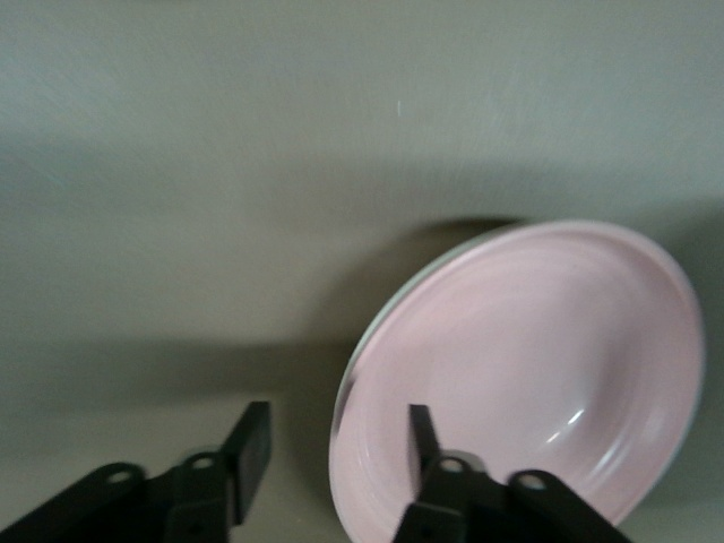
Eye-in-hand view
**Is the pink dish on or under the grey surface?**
On

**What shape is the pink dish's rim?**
Round

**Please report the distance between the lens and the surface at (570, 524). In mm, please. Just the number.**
92

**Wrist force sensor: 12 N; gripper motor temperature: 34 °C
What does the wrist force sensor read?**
12 N

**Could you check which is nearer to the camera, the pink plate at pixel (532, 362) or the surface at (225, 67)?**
surface at (225, 67)

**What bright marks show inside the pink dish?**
White streaks of reflected light

